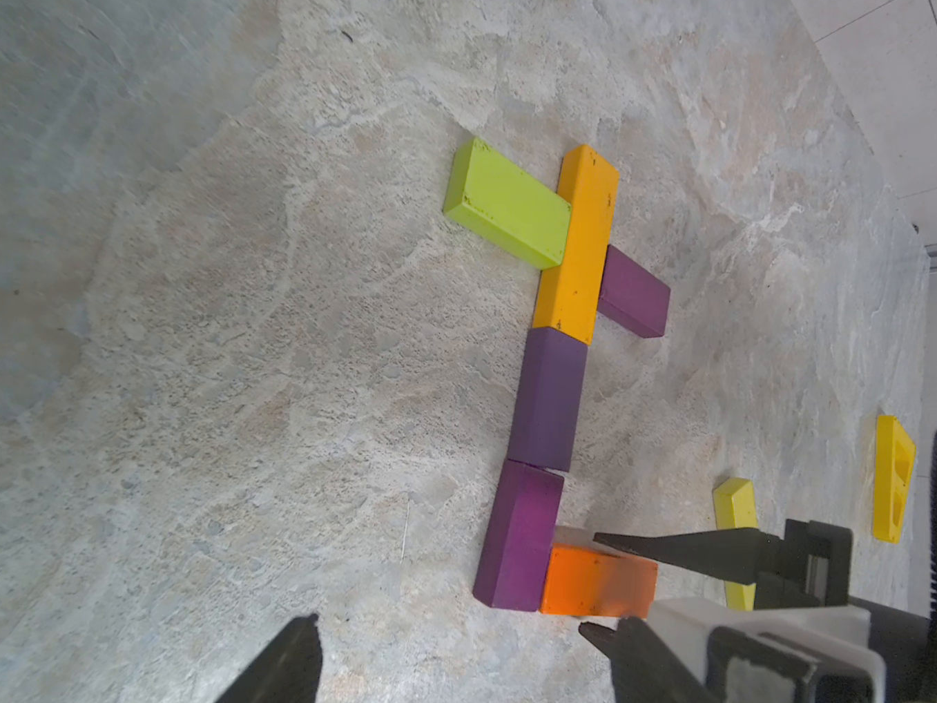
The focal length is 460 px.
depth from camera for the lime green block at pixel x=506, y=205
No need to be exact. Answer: 8 inches
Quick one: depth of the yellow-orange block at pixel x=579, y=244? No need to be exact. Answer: 9 inches
